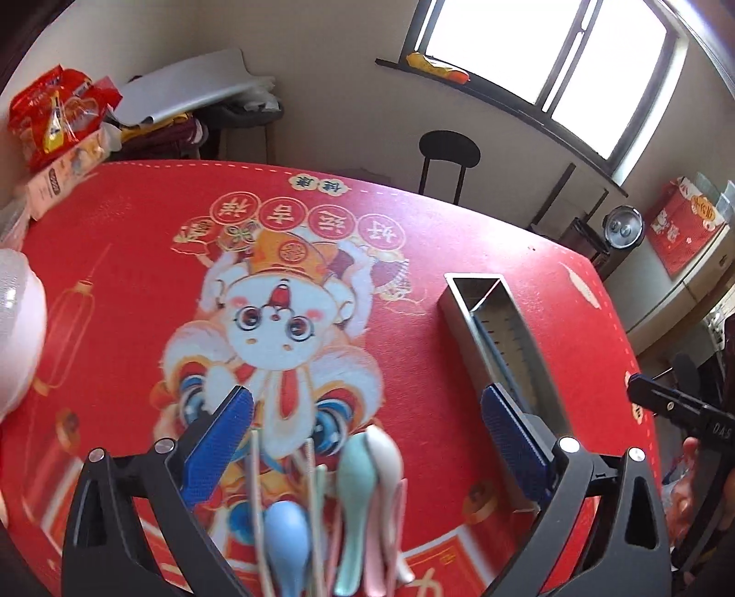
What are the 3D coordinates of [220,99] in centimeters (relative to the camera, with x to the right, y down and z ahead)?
(-43.4, -61.9, 59.8)

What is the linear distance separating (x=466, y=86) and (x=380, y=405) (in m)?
1.179

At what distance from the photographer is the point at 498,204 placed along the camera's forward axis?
1.271 metres

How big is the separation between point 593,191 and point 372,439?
5.652ft

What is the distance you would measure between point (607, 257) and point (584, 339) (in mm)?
1030

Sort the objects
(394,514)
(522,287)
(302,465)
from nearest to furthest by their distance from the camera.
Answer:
(394,514) → (302,465) → (522,287)

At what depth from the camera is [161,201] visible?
13.37 inches

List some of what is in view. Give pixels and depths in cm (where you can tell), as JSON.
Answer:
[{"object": "red table", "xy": [114, 275]}, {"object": "blue spoon", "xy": [287, 535], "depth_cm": 15.2}, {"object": "white spoon", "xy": [385, 454], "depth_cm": 19.9}, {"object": "mint spoon", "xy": [353, 482], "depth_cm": 18.6}]

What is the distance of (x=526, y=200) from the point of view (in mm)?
1229

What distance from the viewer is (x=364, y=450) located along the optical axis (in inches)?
7.97

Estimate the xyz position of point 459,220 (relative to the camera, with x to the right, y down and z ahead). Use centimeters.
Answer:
(17.2, -15.6, 48.4)

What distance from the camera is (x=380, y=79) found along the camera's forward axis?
0.820m

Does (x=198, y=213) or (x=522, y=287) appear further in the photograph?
(x=522, y=287)

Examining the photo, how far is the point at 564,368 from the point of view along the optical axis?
337 mm

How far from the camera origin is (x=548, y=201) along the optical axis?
120.7cm

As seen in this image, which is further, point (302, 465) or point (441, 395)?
point (441, 395)

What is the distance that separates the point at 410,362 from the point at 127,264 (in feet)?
1.204

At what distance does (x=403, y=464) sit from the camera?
223 mm
